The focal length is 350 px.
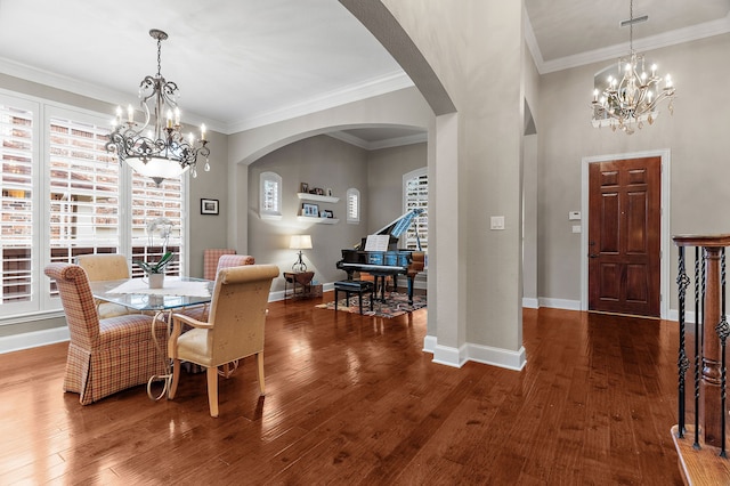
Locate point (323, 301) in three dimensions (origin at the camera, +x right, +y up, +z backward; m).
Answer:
(-0.76, -1.07, -6.43)

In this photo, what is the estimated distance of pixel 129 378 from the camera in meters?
2.76

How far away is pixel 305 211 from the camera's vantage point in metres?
7.08

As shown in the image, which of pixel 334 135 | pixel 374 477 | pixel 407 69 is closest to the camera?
pixel 374 477

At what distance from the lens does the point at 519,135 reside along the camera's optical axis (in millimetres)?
3242

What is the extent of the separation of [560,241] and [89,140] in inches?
267

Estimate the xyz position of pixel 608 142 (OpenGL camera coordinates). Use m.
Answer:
(3.63, 1.50, -5.25)

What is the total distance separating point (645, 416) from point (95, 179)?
5926 mm

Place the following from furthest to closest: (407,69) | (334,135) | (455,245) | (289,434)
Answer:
(334,135) → (455,245) → (407,69) → (289,434)

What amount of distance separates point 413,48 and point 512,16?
157 centimetres

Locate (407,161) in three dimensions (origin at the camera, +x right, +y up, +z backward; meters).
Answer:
(1.01, 1.92, -8.29)

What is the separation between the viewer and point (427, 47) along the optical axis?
2557 mm

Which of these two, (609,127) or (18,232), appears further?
(609,127)

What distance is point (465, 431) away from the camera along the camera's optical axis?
7.19ft

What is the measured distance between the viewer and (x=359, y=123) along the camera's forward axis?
458cm

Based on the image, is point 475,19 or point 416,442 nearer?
point 416,442

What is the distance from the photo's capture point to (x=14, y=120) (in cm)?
385

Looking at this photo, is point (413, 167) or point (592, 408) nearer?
point (592, 408)

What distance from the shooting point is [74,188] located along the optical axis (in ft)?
13.8

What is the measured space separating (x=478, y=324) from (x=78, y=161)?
4.97 meters

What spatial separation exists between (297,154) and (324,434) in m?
5.67

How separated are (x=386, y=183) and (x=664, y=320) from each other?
18.9ft

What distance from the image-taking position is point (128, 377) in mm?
2756
